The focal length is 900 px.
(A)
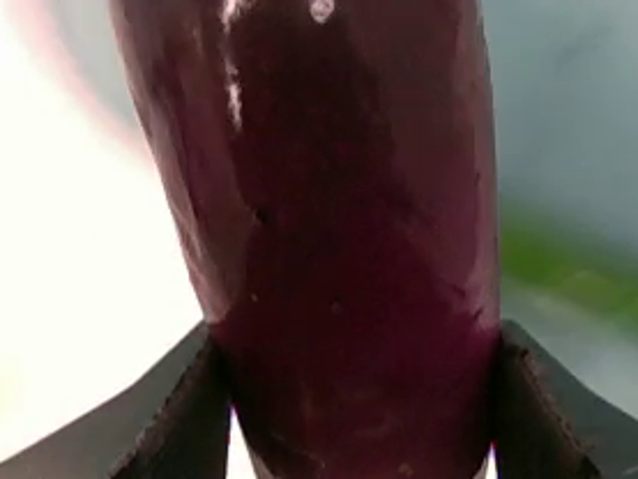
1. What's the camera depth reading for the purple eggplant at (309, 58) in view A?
91 millimetres
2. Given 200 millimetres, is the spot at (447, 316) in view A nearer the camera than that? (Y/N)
Y
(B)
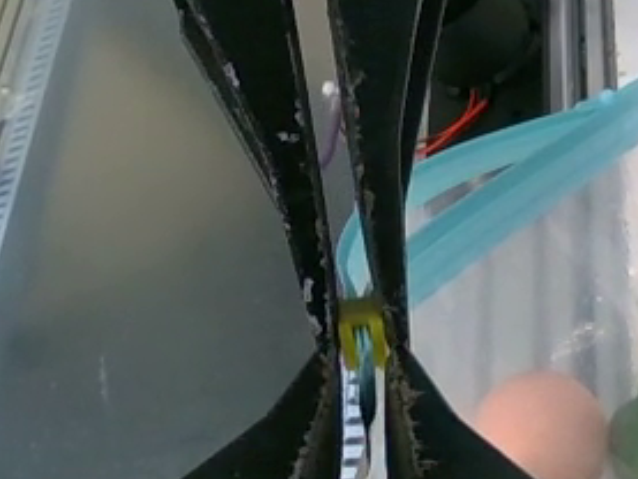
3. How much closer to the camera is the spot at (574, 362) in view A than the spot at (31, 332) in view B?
313 millimetres
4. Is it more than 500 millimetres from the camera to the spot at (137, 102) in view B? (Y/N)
Y
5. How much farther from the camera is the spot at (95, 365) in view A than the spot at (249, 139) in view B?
236 millimetres
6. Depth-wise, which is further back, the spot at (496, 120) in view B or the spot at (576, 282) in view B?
the spot at (496, 120) in view B
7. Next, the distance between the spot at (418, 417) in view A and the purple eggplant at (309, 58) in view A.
54 millimetres
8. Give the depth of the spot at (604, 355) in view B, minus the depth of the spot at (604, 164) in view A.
58 millimetres
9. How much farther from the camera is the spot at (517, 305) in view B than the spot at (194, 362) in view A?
323 millimetres
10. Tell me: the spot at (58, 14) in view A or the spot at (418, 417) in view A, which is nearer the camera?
the spot at (418, 417) in view A
